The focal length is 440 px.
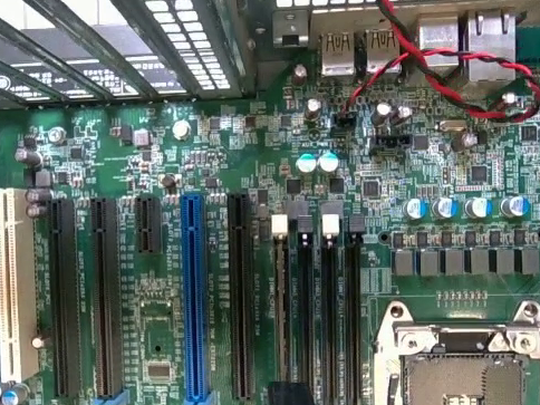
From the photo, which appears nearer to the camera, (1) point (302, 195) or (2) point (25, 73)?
(2) point (25, 73)

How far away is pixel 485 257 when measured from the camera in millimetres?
186

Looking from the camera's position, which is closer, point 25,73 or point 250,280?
point 25,73

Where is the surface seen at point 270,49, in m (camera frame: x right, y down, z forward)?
(0.000, -0.064, 0.189)

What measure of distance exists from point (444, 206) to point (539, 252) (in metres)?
0.048

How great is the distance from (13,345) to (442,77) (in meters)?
0.214

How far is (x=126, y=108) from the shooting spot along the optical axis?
20.1 cm

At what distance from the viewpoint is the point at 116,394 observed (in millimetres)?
190

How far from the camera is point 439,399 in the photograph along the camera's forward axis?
189 mm

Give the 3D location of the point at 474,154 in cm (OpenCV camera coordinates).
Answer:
(8.8, -2.1, 19.4)

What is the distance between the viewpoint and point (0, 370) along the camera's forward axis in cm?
19.4

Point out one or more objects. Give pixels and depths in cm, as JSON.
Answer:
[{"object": "CPU socket", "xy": [462, 397], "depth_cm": 18.9}]

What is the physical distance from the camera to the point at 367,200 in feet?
0.641

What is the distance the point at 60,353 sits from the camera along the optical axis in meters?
0.190

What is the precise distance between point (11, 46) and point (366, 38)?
12.9 cm

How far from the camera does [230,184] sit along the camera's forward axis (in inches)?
7.81

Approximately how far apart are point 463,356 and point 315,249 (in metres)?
0.079
